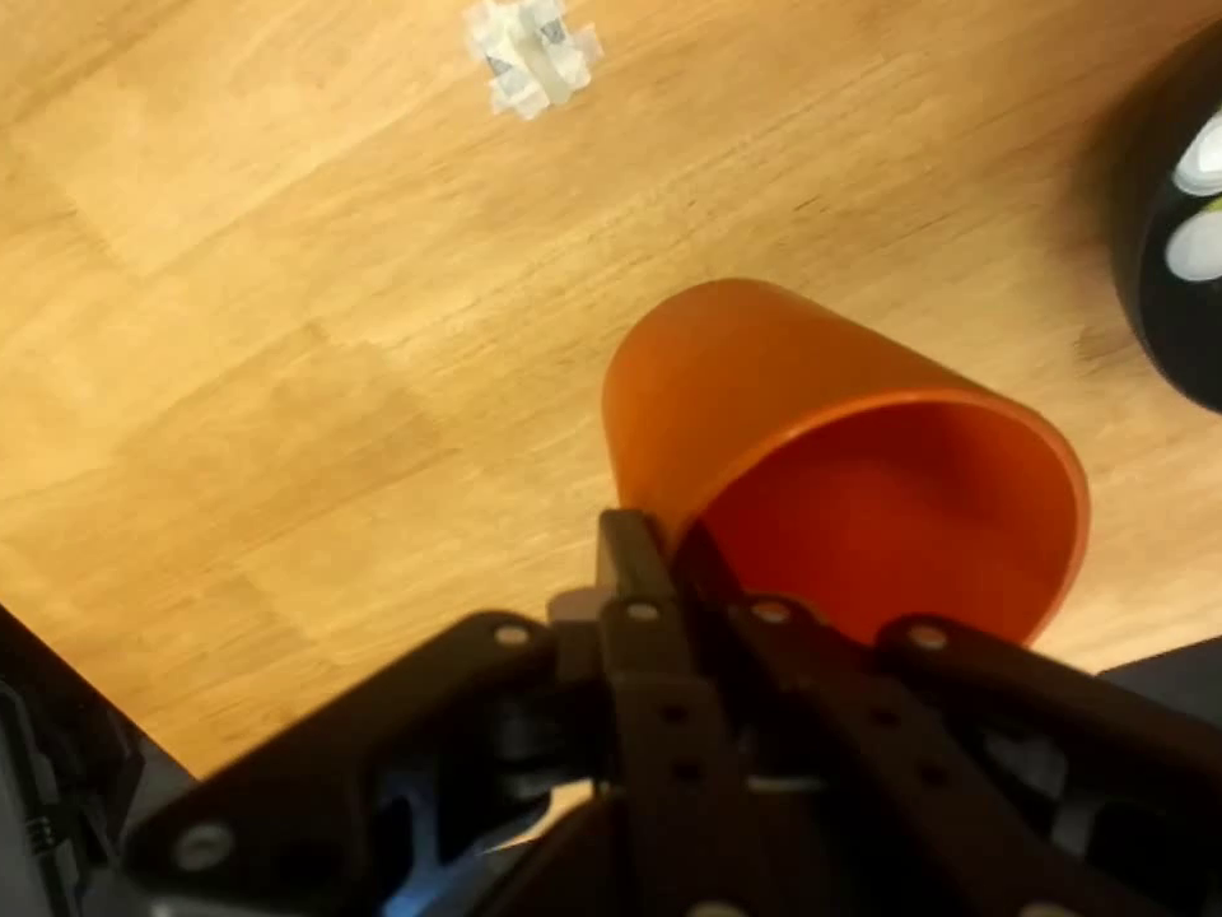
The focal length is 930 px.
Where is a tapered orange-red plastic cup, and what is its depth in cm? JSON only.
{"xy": [877, 485], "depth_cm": 21.0}
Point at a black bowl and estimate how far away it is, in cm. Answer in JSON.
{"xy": [1212, 326], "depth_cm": 38.7}
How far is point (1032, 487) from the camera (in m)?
0.17
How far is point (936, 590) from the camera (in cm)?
18.8
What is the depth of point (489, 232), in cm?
40.9
